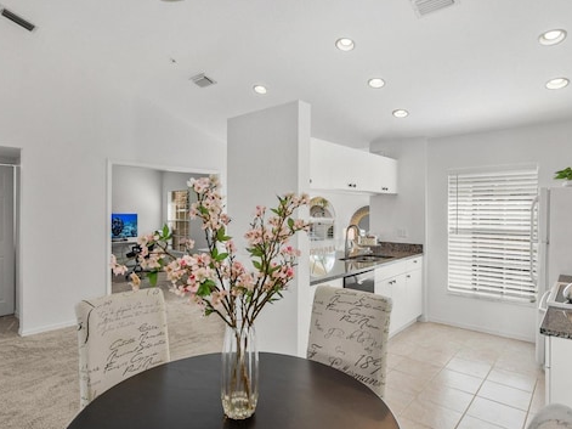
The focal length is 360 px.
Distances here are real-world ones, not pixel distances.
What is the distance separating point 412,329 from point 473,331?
711mm

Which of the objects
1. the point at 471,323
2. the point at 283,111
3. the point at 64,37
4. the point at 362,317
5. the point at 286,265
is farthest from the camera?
the point at 471,323

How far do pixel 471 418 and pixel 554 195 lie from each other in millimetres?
2185

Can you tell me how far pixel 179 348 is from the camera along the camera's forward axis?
370cm

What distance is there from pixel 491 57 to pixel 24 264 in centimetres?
496

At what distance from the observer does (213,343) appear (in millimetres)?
3868

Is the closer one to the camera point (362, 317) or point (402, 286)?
point (362, 317)

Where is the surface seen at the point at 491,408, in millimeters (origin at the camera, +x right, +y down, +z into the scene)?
(1504, 1425, 2715)

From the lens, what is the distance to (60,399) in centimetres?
267

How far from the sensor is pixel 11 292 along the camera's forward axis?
4.71 meters

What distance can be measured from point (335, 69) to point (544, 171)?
2606 millimetres

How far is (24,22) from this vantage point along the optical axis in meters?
3.43

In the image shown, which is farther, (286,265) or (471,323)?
(471,323)

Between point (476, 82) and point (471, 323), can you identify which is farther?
point (471, 323)

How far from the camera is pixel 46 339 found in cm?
384

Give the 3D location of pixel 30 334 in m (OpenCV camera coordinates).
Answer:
(-2.84, 1.34, 3.95)

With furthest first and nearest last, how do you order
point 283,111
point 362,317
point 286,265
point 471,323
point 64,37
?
point 471,323 → point 64,37 → point 283,111 → point 362,317 → point 286,265

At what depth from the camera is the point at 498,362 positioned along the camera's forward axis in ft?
11.5

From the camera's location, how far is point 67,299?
430cm

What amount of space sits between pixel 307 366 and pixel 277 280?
0.66 meters

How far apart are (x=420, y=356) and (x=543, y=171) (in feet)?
7.88

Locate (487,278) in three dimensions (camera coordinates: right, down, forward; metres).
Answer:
(2.39, 0.76, 4.38)

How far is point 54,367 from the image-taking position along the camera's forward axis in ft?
10.5
